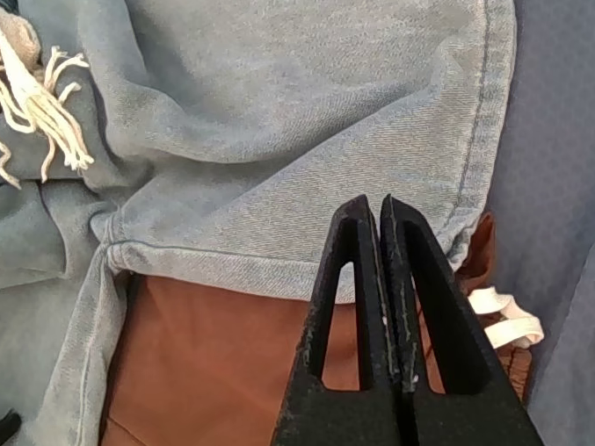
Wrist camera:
- Say the depth of the point at (116,311). I need it in mm. Roughly is fine. Leave out the unit.
= 352
- Out of the point at (268,345) and the point at (584,134), which one is the farther away?
= point at (268,345)
- need distance the point at (584,134) to the point at (395,39)
I need it in mm. Roughly is fine. Leave out the unit.
= 106
- Estimate the real-world distance between the point at (268,345) and the point at (316,234). I need it in mm. Roughly is fine. Leave out the unit.
= 72
- Distance of the point at (8,204) from the lens in mm? Roughly is fine. Leave out the unit.
= 366
- Where along the depth axis is the point at (316,234), counting from the camera in mm? Roughly is fine. Leave out the unit.
= 285
